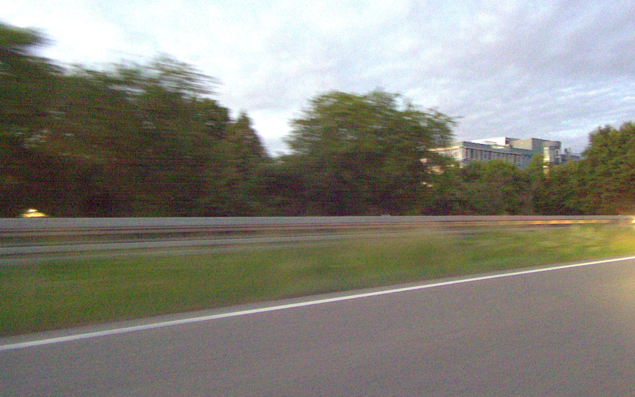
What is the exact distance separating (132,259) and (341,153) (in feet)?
55.9

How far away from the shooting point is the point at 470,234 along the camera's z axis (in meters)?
11.7

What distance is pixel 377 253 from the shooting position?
7.58 meters

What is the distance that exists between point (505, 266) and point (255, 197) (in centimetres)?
1734

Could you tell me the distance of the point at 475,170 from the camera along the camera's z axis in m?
56.1

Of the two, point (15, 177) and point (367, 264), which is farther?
point (15, 177)

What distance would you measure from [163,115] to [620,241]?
20.8m

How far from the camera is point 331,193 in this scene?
947 inches

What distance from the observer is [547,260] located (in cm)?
913

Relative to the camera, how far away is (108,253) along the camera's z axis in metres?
6.30

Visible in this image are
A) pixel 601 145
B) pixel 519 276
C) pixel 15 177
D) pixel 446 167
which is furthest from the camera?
pixel 601 145

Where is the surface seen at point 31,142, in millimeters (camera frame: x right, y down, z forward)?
(-14284, -2670, 17594)

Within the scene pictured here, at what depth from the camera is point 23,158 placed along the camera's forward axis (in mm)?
15453

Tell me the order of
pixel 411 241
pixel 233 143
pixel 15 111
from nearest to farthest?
1. pixel 411 241
2. pixel 15 111
3. pixel 233 143

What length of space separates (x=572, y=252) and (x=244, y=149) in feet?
84.1

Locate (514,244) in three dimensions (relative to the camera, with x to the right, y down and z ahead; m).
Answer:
(5.90, 1.33, 10.30)

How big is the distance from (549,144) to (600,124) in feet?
99.1

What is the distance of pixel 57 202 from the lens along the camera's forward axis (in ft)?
57.3

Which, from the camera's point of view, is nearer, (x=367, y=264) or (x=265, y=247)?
(x=367, y=264)

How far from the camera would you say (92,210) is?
2895 cm

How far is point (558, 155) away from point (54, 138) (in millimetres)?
87427

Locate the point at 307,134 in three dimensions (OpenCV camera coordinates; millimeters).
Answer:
(-689, -4313, 24382)

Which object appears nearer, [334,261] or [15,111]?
[334,261]
